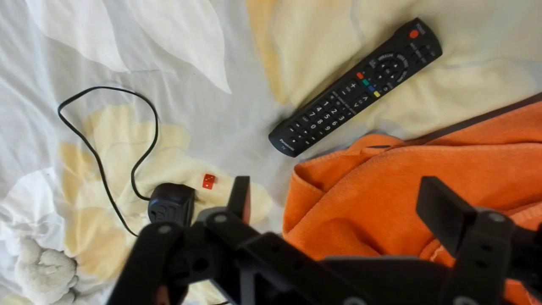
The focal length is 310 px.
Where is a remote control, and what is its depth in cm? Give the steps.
Location: (355, 86)
Opposite edges: (273, 146), (433, 32)
Span in pixels = √((433 − 273)² + (146 − 32)²) = 196 px
Real span ≈ 21.2 cm
Depth = focal length × real span / span in pixels = 310 × 21.2 / 196 = 33.5 cm
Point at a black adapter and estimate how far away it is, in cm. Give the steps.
Location: (171, 203)
Opposite edges: (149, 201), (194, 206)
Span in pixels = √((194 − 149)² + (206 − 201)²) = 45 px
Real span ≈ 6.8 cm
Depth = focal length × real span / span in pixels = 310 × 6.8 / 45 = 46.8 cm
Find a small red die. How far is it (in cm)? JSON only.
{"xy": [208, 181], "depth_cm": 46.0}
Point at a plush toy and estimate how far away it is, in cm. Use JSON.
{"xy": [45, 271], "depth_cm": 62.6}
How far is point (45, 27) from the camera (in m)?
0.400
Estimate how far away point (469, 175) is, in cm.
33.6
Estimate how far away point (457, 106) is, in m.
0.331
